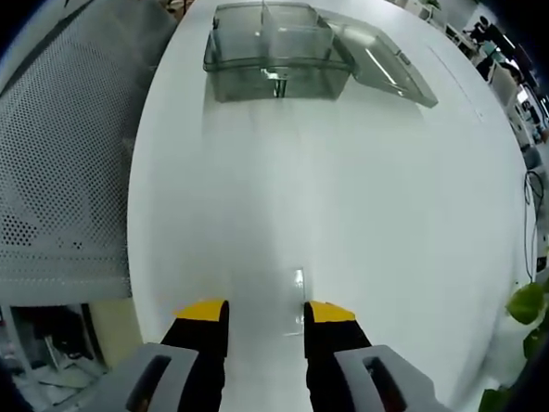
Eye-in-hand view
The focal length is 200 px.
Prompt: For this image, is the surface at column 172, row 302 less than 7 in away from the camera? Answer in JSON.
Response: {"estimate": true}

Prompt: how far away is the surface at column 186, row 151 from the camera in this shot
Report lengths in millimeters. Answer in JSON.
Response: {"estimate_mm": 140}

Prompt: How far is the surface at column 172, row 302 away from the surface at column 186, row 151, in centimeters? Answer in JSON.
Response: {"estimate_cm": 11.6}

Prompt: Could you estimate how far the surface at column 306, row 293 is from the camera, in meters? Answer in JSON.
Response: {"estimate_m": 0.121}

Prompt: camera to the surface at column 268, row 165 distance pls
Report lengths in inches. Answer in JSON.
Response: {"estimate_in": 5.5}

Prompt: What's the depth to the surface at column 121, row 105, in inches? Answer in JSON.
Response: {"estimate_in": 5.6}

